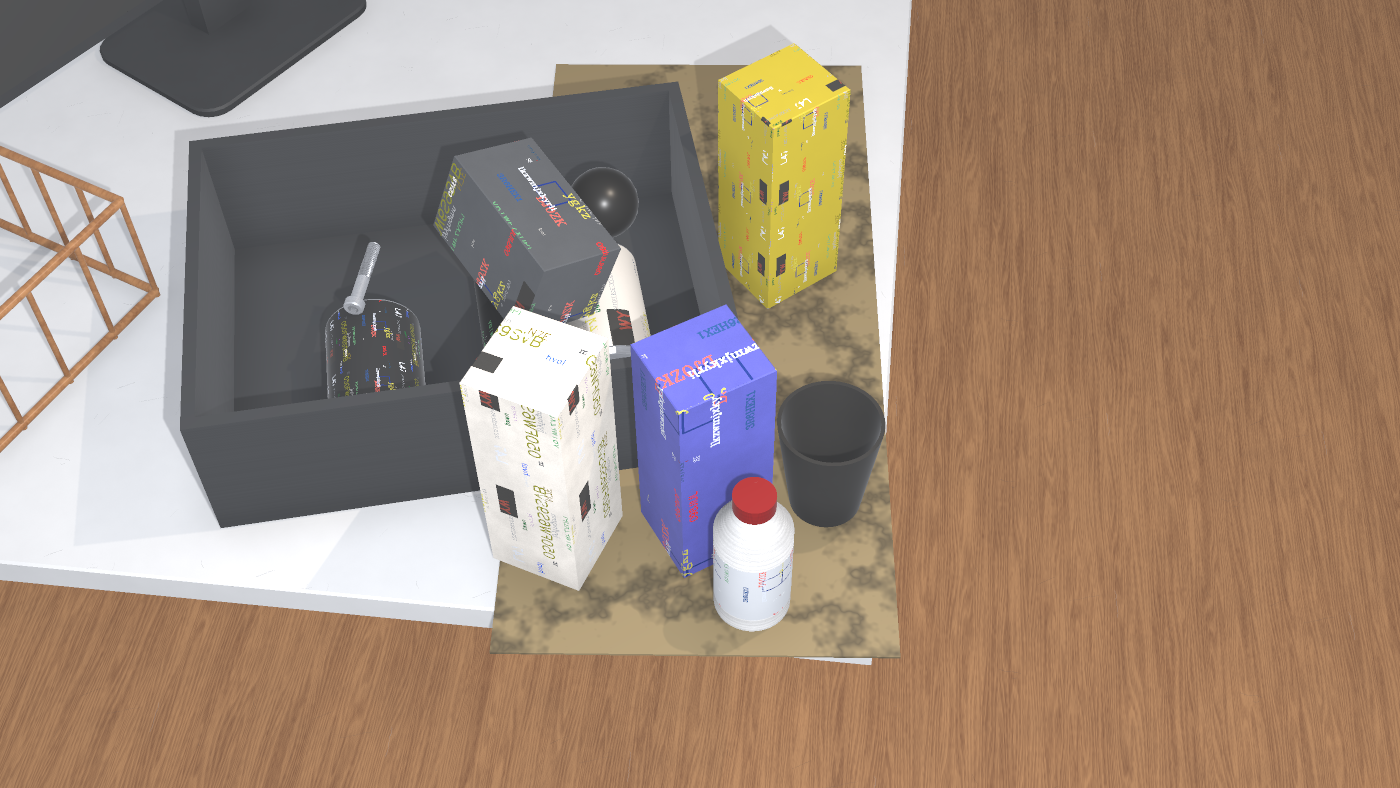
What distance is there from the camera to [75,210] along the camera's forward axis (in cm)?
145.3

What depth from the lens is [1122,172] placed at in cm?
262.1

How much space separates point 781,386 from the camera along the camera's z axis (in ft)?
4.315

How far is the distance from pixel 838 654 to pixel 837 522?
10.9 centimetres

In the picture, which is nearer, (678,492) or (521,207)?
(678,492)

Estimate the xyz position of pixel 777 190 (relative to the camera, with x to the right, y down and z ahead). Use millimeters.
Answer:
(60, -157, 1266)

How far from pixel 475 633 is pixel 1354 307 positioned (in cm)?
136.9

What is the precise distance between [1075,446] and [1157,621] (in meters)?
0.288

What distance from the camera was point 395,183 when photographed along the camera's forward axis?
1387 millimetres

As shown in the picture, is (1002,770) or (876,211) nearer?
(876,211)

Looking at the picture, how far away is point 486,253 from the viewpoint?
122.4 cm

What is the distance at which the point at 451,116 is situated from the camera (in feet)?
4.407

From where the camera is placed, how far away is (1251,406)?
231.8 cm

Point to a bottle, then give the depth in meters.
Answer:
[752,557], 1.103 meters

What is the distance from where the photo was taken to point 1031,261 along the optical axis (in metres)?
2.500

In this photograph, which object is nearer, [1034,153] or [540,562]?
[540,562]

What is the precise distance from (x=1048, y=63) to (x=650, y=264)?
1.595 metres

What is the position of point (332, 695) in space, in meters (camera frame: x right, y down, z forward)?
(-0.457, 0.375, 2.044)
